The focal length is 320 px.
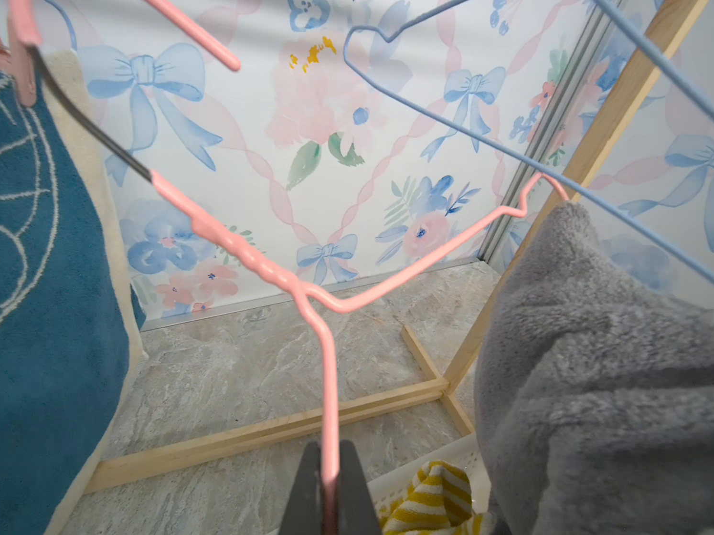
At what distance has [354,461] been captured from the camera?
0.083 metres

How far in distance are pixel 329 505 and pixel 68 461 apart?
35.0 centimetres

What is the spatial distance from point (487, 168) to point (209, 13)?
25.31 inches

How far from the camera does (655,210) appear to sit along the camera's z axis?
65.8 cm

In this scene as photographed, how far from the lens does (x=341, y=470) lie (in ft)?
0.260

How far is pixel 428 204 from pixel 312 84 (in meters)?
0.382

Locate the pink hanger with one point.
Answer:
(325, 379)

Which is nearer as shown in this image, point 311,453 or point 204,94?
point 311,453

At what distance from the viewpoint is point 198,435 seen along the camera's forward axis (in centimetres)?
41.9

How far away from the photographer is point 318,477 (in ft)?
0.253

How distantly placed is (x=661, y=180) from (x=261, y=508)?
0.837 meters

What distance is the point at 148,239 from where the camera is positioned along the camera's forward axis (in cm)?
48.6

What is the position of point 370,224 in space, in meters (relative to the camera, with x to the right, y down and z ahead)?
(0.025, -0.087, 0.707)

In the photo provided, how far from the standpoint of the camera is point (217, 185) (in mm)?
496

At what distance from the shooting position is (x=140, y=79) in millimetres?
379

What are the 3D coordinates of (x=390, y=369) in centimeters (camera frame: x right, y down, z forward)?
(5.6, 17.1, 57.6)

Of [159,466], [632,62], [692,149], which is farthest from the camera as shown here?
[692,149]

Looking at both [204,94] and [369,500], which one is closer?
[369,500]
